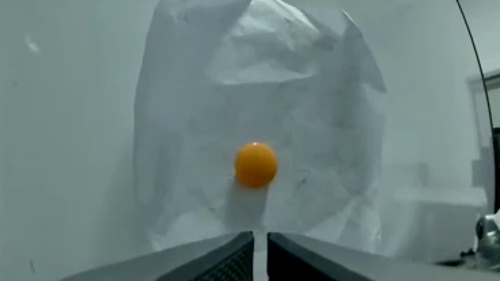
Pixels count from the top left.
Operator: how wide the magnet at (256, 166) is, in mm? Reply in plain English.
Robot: The magnet at (256, 166) measures 29 millimetres across.
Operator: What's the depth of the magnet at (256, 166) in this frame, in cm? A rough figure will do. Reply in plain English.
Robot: The depth of the magnet at (256, 166) is 13 centimetres.
